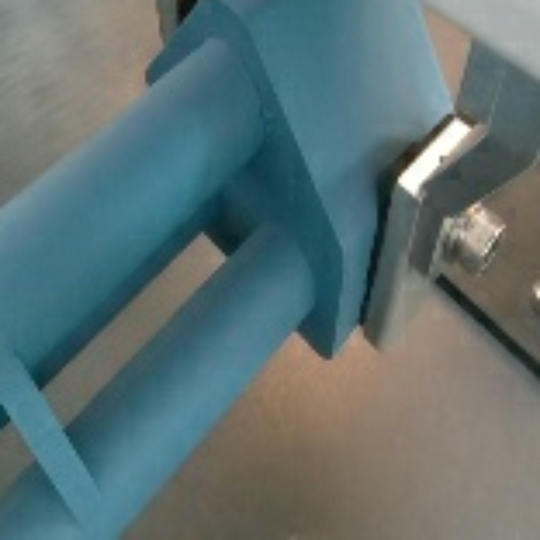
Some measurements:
How far away from the viewer does pixel x=70, y=67 sit? Roughly is fine.
28 centimeters.
How far would I have to move to get from pixel x=275, y=320 to pixel x=462, y=154 in a straight line? Roughly is fine.
Roughly 5 centimeters.
Along the viewing direction, how far away is pixel x=22, y=323? Roughly is fine.
9 centimeters from the camera.
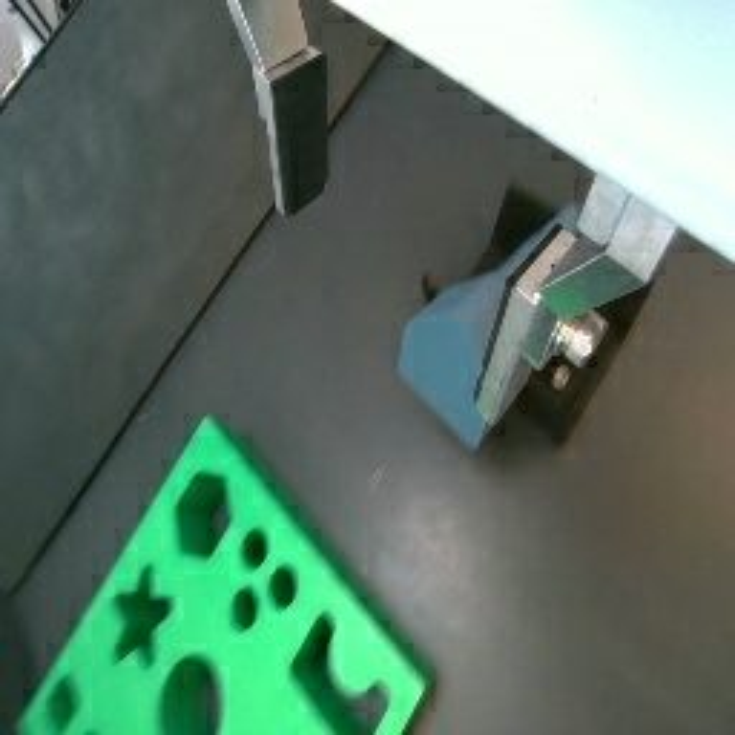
How far away from the viewer does pixel x=368, y=575 sit? Roughly is fine.
35 centimeters.
How far would I have to move to get from pixel x=383, y=417 to pixel x=486, y=383 in a straight line? Roughly is fine.
Roughly 25 centimeters.
Along the viewing direction, how far away is pixel x=472, y=254? Roughly is fine.
40 centimeters from the camera.
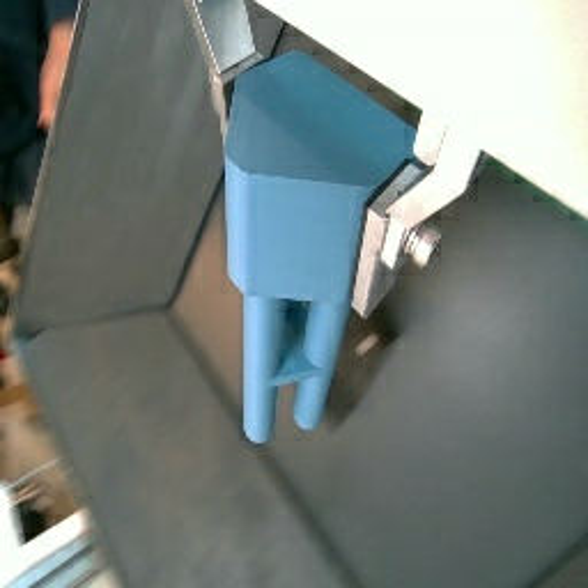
How far away from the viewer does pixel x=109, y=469 sit? Roughly is fine.
48 centimeters.
How far would I have to move to get from pixel x=467, y=462 to pixel x=17, y=469 in a straight line? Roughly is fine.
Roughly 123 centimeters.
Along the viewing direction, how far away is pixel x=566, y=334? Roughly is fine.
32 centimeters from the camera.
